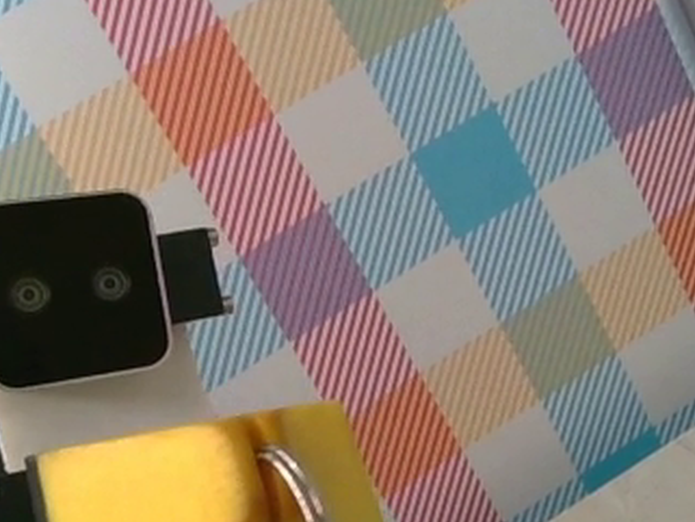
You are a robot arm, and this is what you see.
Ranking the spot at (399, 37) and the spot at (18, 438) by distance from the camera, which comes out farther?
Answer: The spot at (399, 37) sits farther back.
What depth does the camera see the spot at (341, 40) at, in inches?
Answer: 29.0 inches.
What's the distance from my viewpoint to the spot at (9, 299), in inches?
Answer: Depth: 7.1 inches.
